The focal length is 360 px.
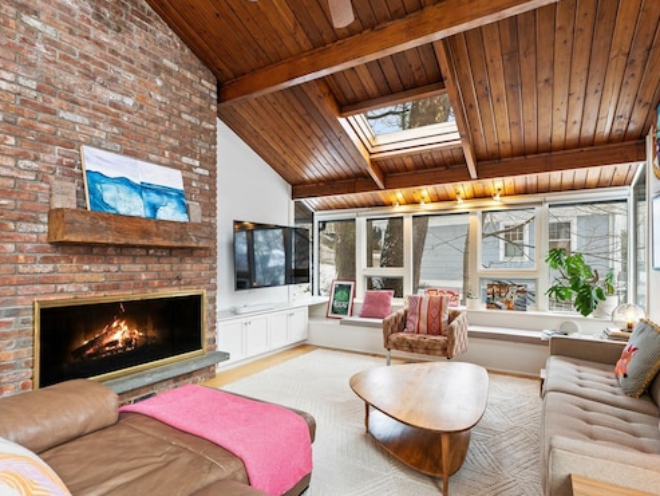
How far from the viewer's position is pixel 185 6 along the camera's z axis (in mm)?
3308

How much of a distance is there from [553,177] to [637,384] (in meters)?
2.85

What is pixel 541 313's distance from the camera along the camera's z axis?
437 cm

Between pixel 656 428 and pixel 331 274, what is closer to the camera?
pixel 656 428

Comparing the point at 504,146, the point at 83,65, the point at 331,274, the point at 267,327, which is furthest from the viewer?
the point at 331,274

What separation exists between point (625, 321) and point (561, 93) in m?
2.16

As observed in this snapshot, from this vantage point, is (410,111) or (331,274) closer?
(410,111)

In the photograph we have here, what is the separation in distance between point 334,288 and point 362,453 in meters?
3.65

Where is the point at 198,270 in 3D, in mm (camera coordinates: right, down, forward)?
(-1328, 237, 3756)

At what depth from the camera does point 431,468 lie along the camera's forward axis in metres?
2.08

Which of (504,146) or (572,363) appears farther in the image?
(504,146)

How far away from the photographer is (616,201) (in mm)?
4155

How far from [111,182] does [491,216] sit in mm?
4421

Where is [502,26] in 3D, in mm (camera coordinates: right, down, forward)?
(1343, -1704, 2776)

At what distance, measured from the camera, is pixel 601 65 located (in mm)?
2825

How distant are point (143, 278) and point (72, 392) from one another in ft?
5.35

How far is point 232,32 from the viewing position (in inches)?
133

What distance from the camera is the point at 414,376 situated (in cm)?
271

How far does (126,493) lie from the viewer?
1257 mm

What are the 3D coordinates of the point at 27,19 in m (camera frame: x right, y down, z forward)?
(-2.07, -1.56, 2.67)

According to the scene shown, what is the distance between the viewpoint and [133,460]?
1460mm

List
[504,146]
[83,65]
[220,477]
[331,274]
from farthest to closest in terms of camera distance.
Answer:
1. [331,274]
2. [504,146]
3. [83,65]
4. [220,477]

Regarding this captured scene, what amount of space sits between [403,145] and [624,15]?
2321mm
